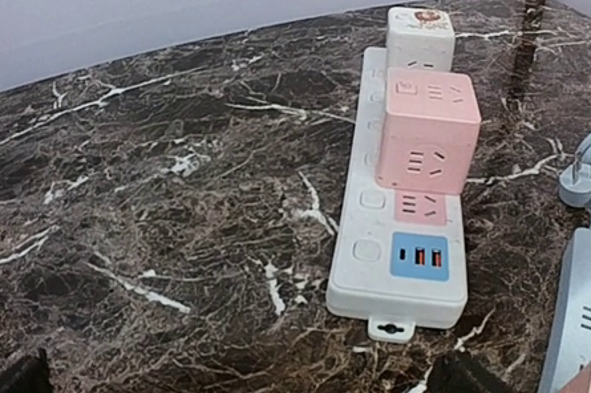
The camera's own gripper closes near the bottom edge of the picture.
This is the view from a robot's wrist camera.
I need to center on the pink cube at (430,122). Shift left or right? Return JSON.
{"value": "right"}
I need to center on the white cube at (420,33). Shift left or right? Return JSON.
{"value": "right"}
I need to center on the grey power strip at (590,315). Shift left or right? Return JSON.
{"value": "right"}
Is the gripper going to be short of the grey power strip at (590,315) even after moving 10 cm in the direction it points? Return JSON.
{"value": false}
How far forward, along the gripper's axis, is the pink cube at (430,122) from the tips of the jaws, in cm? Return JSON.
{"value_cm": 17.0}
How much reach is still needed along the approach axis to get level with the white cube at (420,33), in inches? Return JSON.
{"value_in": 11.3}
